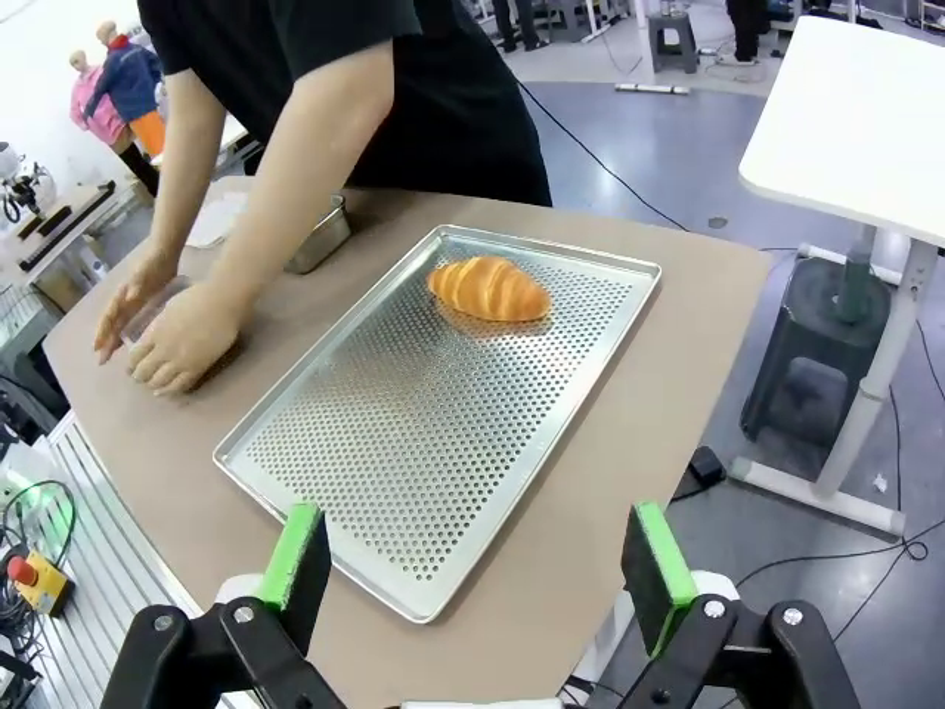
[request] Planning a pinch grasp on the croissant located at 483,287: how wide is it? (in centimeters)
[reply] 6.4
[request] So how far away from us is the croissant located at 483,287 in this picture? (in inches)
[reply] 20.4
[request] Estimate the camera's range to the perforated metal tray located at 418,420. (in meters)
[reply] 0.482
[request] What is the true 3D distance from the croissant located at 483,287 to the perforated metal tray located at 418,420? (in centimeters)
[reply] 14.5
